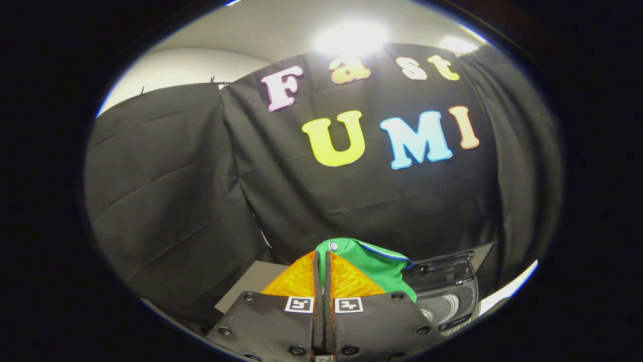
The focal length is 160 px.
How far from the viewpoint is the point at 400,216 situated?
86.1 centimetres

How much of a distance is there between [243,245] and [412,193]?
1003 mm

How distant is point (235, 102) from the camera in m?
0.796

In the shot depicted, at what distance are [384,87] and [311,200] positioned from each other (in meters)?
0.857

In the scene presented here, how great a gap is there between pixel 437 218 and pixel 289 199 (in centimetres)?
90.7

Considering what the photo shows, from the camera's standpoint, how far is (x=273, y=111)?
821 mm

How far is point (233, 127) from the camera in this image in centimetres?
80.1

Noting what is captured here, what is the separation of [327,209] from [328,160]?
0.317 m

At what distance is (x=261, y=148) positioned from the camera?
0.863 meters

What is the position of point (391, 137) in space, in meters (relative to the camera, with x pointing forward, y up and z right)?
(0.774, 0.303, 0.350)

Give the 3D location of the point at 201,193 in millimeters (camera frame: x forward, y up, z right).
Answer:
(653, -33, -613)

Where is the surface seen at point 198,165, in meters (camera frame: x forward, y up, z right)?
(0.653, 0.131, -0.644)

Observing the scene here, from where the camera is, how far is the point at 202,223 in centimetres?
62.5

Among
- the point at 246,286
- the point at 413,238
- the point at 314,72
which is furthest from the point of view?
the point at 413,238

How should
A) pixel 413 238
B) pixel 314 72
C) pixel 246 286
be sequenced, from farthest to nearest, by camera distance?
pixel 413 238, pixel 314 72, pixel 246 286

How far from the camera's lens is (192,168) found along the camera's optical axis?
61.7cm

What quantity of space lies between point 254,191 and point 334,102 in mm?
729

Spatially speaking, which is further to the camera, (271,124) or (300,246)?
(300,246)

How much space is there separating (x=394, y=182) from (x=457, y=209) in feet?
1.639

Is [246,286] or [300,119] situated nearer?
[246,286]

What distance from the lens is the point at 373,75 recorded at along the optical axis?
689 millimetres

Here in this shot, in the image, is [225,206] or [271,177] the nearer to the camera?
[225,206]

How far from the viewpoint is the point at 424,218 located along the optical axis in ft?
2.731
